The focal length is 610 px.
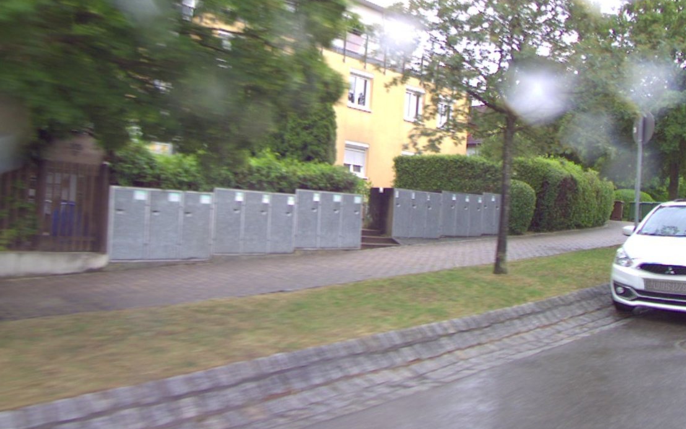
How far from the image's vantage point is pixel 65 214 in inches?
376

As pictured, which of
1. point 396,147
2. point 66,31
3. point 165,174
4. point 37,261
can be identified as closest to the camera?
point 66,31

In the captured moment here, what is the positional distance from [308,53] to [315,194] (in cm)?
741

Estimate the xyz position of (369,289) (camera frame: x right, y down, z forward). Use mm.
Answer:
(323, 927, 7981)

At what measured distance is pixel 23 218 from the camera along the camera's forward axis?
910 cm

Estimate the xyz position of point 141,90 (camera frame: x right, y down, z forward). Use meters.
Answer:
(-1.68, -0.99, 4.96)

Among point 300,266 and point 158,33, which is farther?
point 300,266

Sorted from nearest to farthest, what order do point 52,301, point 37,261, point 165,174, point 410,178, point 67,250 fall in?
1. point 52,301
2. point 37,261
3. point 67,250
4. point 165,174
5. point 410,178

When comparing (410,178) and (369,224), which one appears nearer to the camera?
(369,224)

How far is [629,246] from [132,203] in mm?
7547

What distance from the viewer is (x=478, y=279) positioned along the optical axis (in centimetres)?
879

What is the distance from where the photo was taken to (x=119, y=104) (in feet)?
15.9

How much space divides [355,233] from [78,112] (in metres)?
9.50

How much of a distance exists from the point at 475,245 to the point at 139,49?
40.6 ft

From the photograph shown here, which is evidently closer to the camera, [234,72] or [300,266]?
[234,72]

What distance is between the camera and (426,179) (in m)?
21.2

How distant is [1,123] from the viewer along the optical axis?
5820mm

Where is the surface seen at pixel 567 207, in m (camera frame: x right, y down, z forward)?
(7.68, -0.23, 21.97)

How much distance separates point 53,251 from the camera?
9.29m

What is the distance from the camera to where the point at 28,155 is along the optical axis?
358 inches

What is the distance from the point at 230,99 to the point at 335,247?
8.76m

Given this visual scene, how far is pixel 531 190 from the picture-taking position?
19.7 m

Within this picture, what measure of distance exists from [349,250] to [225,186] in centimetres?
345
